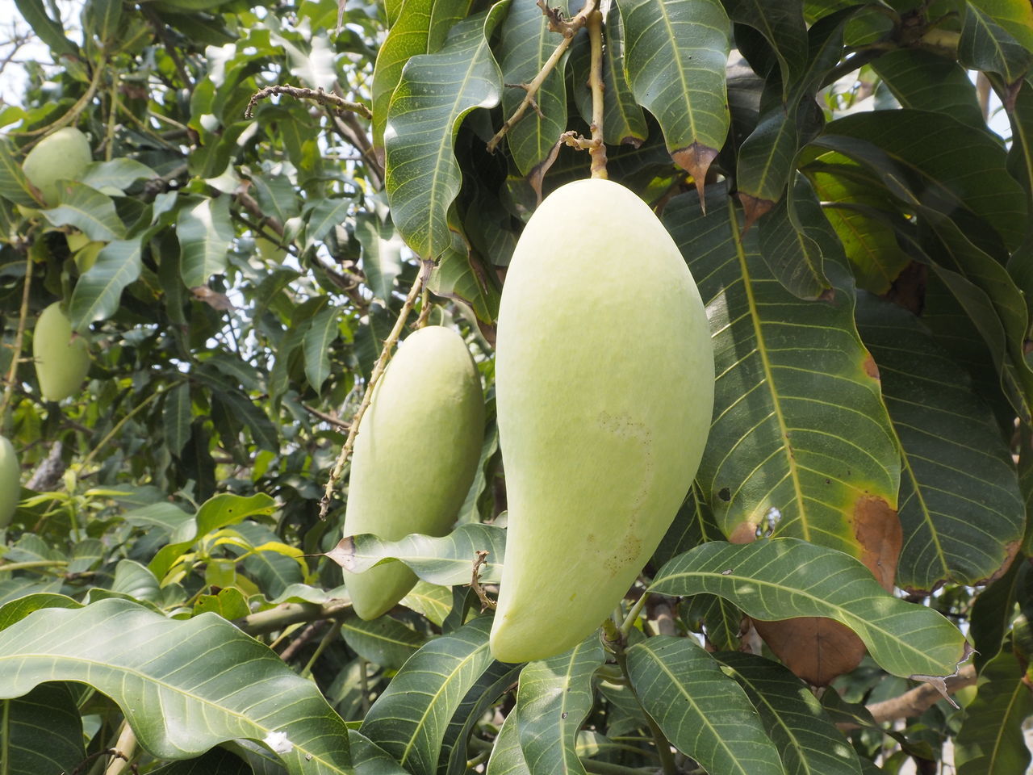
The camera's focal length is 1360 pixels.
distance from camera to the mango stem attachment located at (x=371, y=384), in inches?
Depth: 24.9 in.

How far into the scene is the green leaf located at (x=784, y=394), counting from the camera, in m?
The green leaf located at (x=784, y=394) sits about 0.579 m away.

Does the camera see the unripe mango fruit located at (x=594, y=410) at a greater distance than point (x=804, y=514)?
no

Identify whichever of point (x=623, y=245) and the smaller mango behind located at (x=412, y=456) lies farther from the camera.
The smaller mango behind located at (x=412, y=456) is the farther one.

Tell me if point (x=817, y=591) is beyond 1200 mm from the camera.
no

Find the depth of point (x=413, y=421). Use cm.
Point (x=413, y=421) sits about 60.6 cm away.

